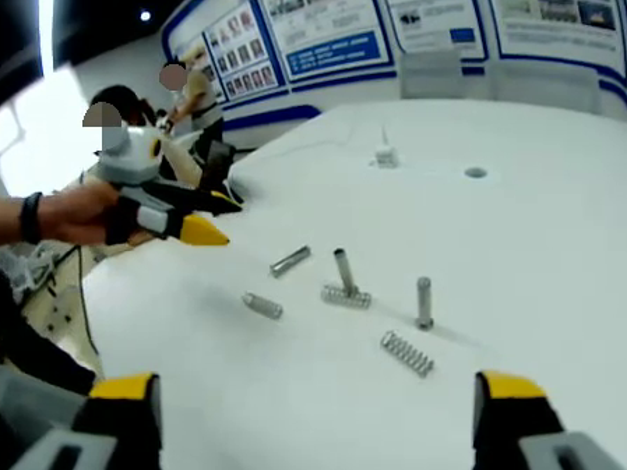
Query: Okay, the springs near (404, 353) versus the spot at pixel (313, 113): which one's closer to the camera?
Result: the springs near (404, 353)
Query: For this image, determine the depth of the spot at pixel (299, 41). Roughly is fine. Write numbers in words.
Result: two hundred twenty-eight centimetres
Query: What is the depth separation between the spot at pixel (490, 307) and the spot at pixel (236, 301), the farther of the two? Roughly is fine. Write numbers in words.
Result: twelve centimetres
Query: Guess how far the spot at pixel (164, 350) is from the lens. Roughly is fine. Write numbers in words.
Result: thirty-one centimetres
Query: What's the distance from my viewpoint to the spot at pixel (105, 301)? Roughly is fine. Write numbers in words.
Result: forty-five centimetres
